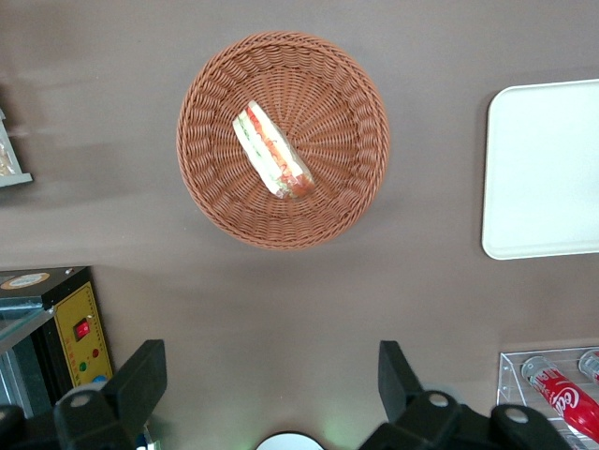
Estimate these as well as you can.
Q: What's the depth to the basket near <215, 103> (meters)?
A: 0.522 m
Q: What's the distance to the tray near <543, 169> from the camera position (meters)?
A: 0.558 m
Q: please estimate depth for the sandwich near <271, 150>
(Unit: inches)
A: 18.3 in
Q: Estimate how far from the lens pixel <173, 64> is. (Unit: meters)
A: 0.522 m
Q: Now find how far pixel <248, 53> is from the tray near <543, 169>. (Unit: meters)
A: 0.472 m
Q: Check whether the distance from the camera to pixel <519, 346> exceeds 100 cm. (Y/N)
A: N
